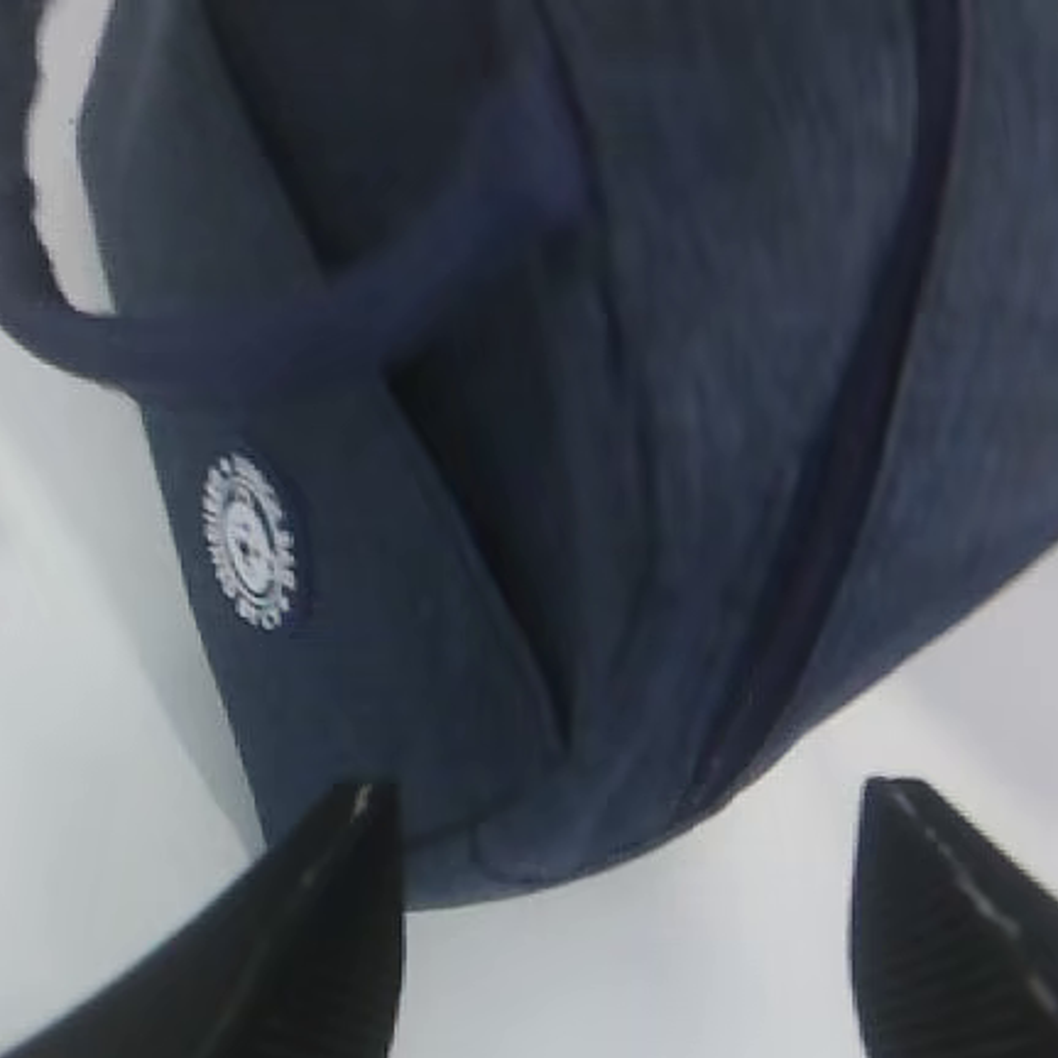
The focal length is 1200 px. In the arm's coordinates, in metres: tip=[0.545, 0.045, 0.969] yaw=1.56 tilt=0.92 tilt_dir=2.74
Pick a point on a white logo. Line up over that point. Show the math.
White logo: pixel (251, 540)
Going straight down, the gripper lands at: (220, 1023)
Error right in the image ≈ -0.023 m (measured parallel to the ground, though from here the point appears right of the landing spot)
Error up in the image ≈ 0.086 m
Image right, in the arm's axes = (cos(yaw), sin(yaw)) = (cos(1.56), sin(1.56)) = (0.011, 1.000)
Image up, in the arm's axes = (-sin(yaw), cos(yaw)) = (-1.000, 0.011)
Move = error right * image right + error up * image up = -0.023 * (0.011, 1.000) + 0.086 * (-1.000, 0.011) = (-0.086, -0.022) m
Goal = tip + move = (0.545, 0.045) + (-0.086, -0.022) = (0.459, 0.023) m
Distance to move = sqrt((-0.086)^2 + (-0.022)^2) = 0.089 m
Lined up to begin with (within 0.02 m)? 0.089 >= 0.02, so no
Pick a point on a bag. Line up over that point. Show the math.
Bag: pixel (611, 368)
Going straight down, the gripper lands at: (220, 1023)
Error right in the image ≈ -0.001 m
Error up in the image ≈ 0.063 m
Image right, in the arm's axes = (cos(yaw), sin(yaw)) = (cos(1.56), sin(1.56)) = (0.011, 1.000)
Image up, in the arm's axes = (-sin(yaw), cos(yaw)) = (-1.000, 0.011)
Move = error right * image right + error up * image up = -0.001 * (0.011, 1.000) + 0.063 * (-1.000, 0.011) = (-0.063, 0.000) m
Goal = tip + move = (0.545, 0.045) + (-0.063, 0.000) = (0.482, 0.045) m
Distance to move = sqrt((-0.063)^2 + 0.000^2) = 0.063 m
Lined up to begin with (within 0.02 m)? 0.063 >= 0.02, so no
